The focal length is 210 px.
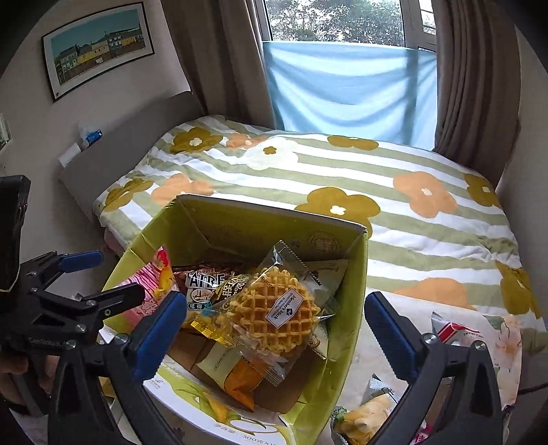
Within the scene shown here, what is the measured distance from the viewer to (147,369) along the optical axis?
6.0 cm

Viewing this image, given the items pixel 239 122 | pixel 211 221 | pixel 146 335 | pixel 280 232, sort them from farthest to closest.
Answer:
pixel 239 122
pixel 211 221
pixel 280 232
pixel 146 335

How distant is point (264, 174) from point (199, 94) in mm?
888

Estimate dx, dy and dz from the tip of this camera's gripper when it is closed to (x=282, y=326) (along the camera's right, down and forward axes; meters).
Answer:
(0.007, 0.049, 0.049)

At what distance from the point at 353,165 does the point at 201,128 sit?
883 mm

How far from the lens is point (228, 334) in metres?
0.18

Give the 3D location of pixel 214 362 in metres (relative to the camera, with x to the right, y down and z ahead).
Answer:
(-0.067, 0.147, 0.199)

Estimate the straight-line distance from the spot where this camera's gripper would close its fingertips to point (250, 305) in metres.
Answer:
0.06

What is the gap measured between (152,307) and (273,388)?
0.18m

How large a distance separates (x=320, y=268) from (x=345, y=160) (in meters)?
0.70

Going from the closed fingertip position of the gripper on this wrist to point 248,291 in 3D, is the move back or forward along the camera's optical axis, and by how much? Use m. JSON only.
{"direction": "forward", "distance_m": 0.055}

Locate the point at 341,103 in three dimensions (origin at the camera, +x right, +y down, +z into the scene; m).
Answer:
(0.404, -0.772, 1.027)

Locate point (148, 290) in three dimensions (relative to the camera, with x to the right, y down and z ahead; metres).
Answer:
(-0.155, 0.071, 0.218)

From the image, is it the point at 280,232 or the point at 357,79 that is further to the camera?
the point at 357,79

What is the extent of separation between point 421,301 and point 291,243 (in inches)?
8.89

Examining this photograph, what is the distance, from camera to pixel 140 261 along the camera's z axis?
28.1 centimetres

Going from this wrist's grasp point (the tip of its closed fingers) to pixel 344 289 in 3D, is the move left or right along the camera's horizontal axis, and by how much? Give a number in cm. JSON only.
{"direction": "right", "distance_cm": 7.7}

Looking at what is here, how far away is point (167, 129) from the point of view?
3.440 feet

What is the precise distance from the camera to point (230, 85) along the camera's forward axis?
1.11 metres

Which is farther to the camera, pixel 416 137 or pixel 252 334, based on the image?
pixel 416 137

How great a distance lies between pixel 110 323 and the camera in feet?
0.66

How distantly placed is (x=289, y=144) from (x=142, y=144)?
823mm

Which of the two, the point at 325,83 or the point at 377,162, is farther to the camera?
the point at 325,83

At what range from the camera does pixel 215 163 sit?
902mm

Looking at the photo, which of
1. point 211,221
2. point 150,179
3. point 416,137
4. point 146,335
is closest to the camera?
point 146,335

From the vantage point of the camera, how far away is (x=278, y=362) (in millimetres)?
175

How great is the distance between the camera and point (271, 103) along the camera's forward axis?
3.688 feet
